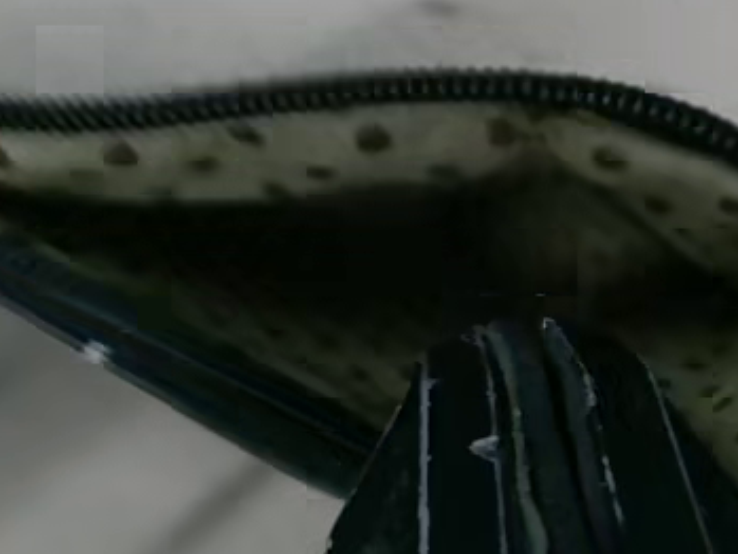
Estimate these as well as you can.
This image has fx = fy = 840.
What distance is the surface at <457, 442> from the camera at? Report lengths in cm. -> Approx. 6.8 cm.
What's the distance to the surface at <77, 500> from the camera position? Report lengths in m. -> Approx. 0.188 m.
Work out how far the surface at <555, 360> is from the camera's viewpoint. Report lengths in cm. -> Approx. 7.7 cm.
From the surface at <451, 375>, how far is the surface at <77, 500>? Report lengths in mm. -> Approx. 138 mm.
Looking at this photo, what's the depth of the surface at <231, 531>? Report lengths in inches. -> Approx. 7.1 in.
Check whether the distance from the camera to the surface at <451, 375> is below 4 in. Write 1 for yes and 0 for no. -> 1
